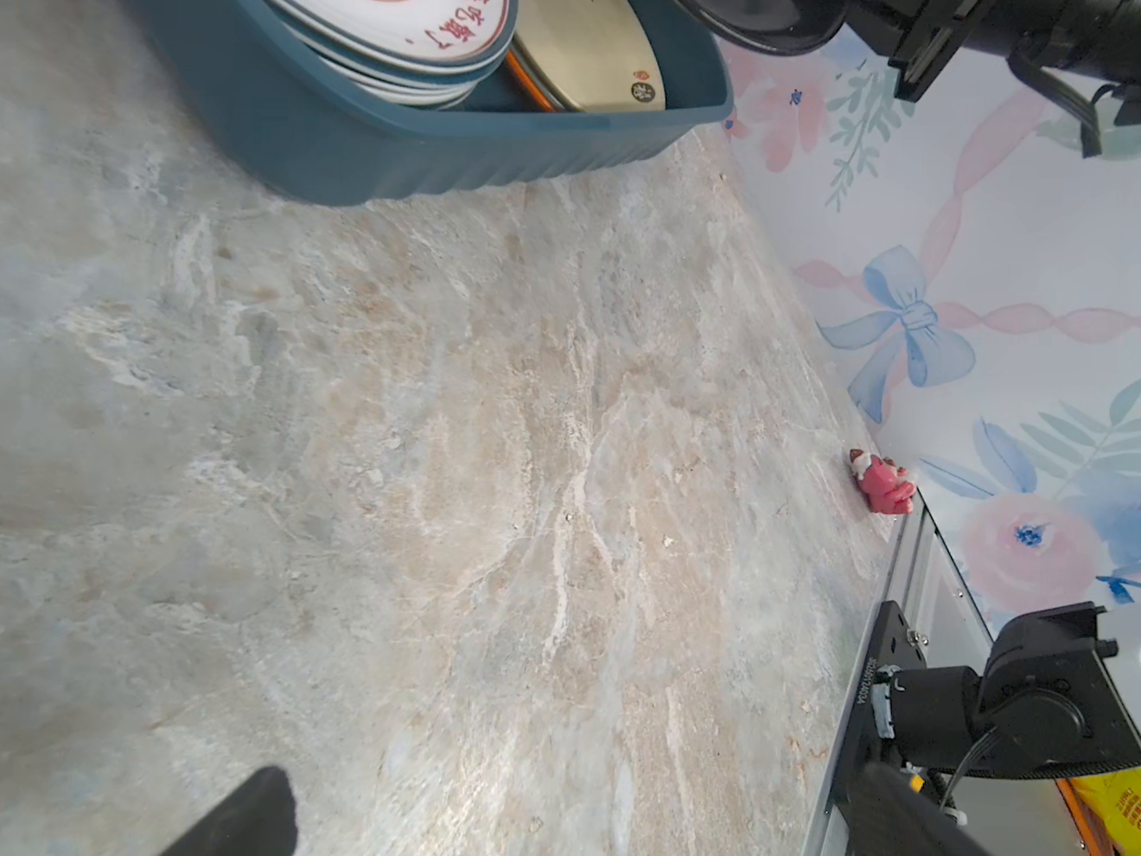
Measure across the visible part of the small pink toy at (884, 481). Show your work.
Physical size: about 5.8 cm
Edge pixels: (870, 454), (900, 513)
Size in pixels = sqrt((900 - 870)^2 + (513 - 454)^2) = 66 px
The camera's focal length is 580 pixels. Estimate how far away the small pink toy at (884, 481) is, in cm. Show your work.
Distance = focal length * physical size / size in pixels = 580 * 5.8 / 66 = 51.0 cm
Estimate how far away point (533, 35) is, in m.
0.336
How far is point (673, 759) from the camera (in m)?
0.283
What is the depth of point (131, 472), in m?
0.168
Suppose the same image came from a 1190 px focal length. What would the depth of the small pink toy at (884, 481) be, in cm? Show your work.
Distance = focal length * physical size / size in pixels = 1190 * 5.8 / 66 = 104.6 cm
